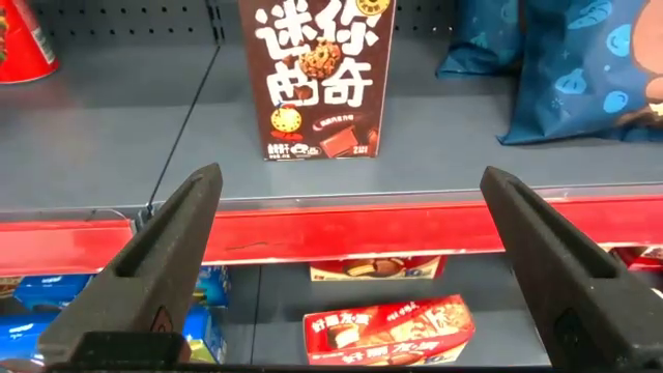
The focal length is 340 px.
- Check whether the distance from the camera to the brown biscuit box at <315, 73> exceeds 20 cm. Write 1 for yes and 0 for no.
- 1
